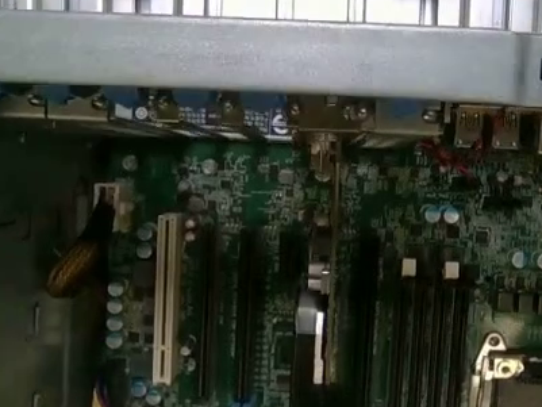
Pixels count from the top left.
Please determine how far apart the point at (65, 54) and the point at (116, 279) are. In mm, please. A rough figure will do. Format: JSON
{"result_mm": 177}

how far is it the point at (445, 364) to the point at (135, 326)
In mm, please. A rough figure will do. Format: JSON
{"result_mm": 162}

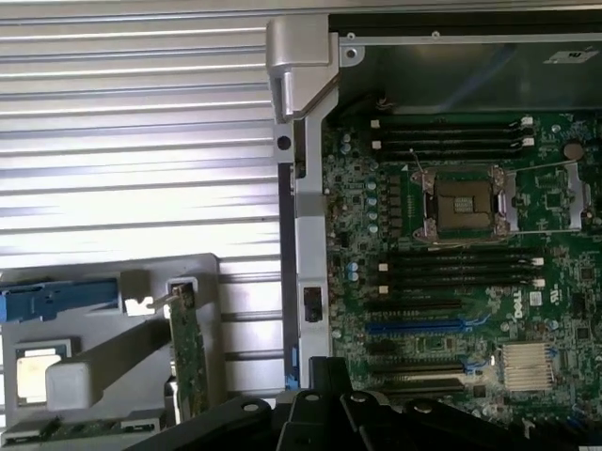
Please determine how far apart the point at (82, 145) and the point at (193, 31) are. In mm, please. A rough figure will do. Format: JSON
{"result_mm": 168}

how far is it the point at (281, 163) to the point at (457, 219)
In mm, please. A rough figure will do. Format: JSON
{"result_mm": 179}

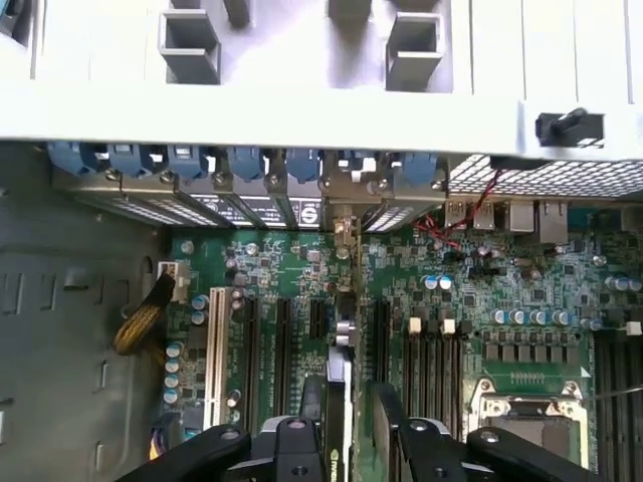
Please determine how far apart the point at (155, 224) and the point at (293, 248) are. In mm, please. A rough figure will do. Format: JSON
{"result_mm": 86}

how far is it the point at (331, 195) to the point at (99, 353)
In mm, please. A rough figure will do. Format: JSON
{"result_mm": 136}

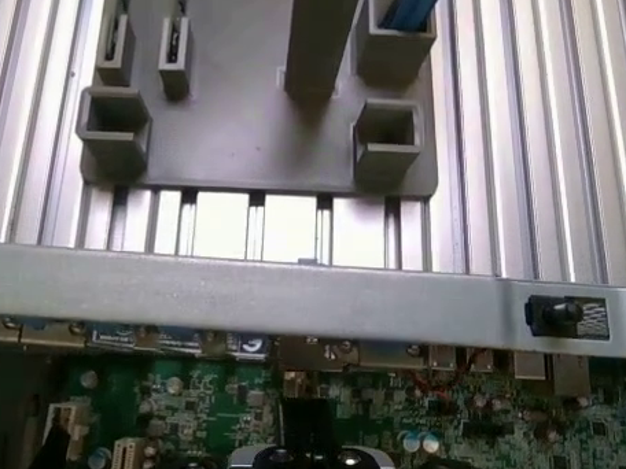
Please determine how far apart the point at (559, 380) and the point at (448, 51) are. In mm, please. A rough figure will do. Format: JSON
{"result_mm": 211}

how far is it the point at (78, 242) to the point at (288, 169)
In mm, please. A rough figure will do. Format: JSON
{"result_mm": 126}

